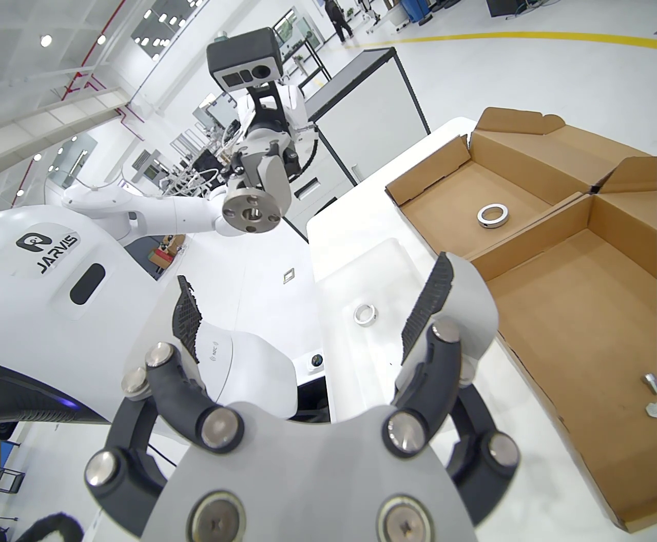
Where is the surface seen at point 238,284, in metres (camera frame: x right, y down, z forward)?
(-0.894, 0.268, 2.905)

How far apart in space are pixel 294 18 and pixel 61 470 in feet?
26.535

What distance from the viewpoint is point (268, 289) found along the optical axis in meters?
2.391

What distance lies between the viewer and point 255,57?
0.214m

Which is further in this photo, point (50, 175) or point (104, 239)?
point (50, 175)

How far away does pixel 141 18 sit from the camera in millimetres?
4453

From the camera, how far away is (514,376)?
0.300 m

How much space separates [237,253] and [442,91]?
10.250ft

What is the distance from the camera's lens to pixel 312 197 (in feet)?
3.864

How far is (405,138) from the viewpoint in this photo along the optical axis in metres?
1.010

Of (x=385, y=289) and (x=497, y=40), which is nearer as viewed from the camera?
(x=385, y=289)

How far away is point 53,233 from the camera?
0.310 m

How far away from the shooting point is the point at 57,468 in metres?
2.599

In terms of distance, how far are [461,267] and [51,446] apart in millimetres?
5386

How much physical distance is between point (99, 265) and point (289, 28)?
21.508ft

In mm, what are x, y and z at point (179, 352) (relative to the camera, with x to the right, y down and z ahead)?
(-45, 30, 81)

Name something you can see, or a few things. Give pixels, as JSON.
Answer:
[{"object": "single metal ring", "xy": [490, 215]}]

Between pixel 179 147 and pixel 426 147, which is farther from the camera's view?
pixel 179 147
